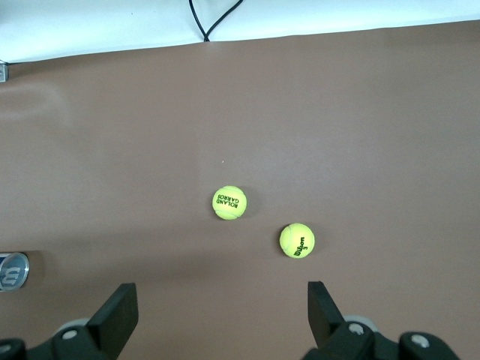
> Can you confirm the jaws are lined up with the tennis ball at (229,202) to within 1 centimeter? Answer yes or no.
No
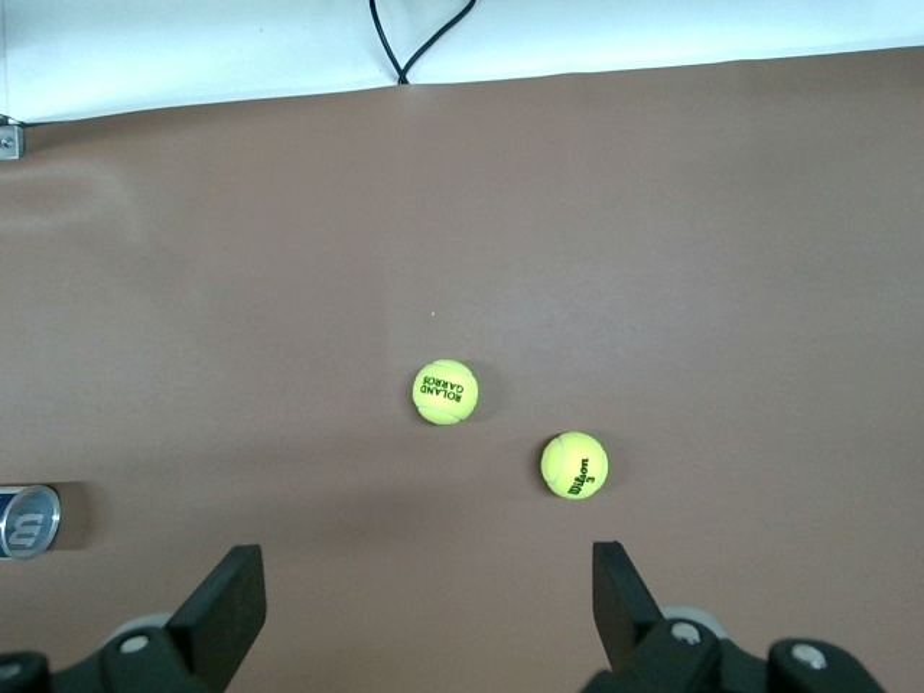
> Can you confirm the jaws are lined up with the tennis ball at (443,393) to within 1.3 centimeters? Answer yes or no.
No
